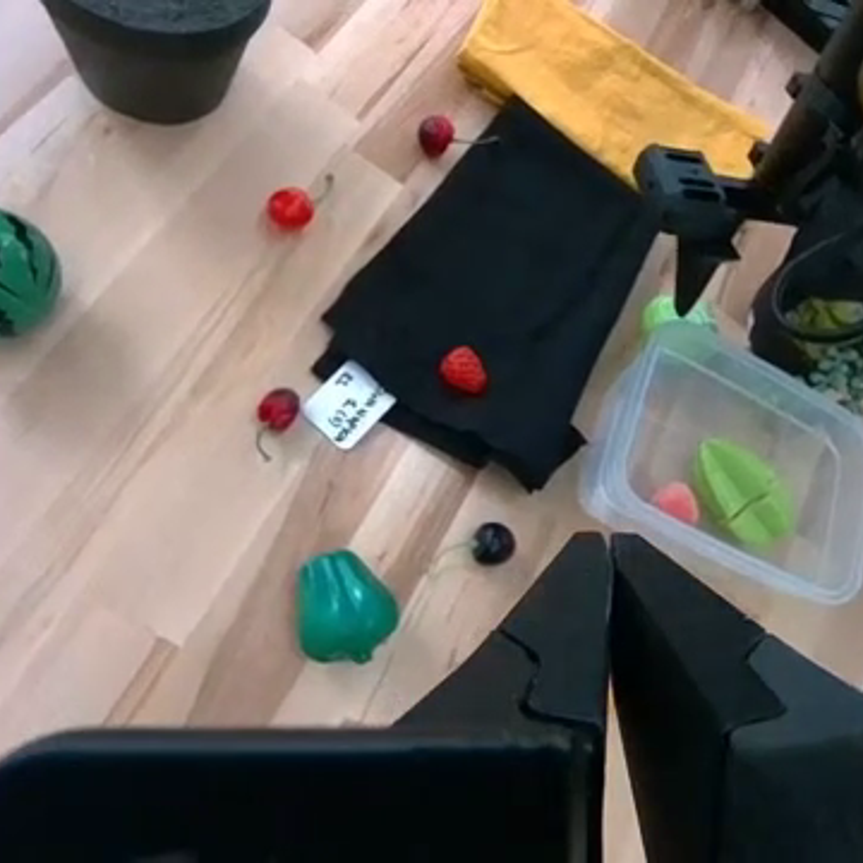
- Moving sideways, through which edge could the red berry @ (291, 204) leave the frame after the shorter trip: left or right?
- left
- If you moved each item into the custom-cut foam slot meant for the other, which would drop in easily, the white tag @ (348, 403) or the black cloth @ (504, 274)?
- the white tag
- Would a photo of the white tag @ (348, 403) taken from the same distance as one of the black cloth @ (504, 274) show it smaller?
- yes
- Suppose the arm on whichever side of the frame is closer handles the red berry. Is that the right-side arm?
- no
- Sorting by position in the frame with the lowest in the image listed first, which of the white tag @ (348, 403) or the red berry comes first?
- the white tag
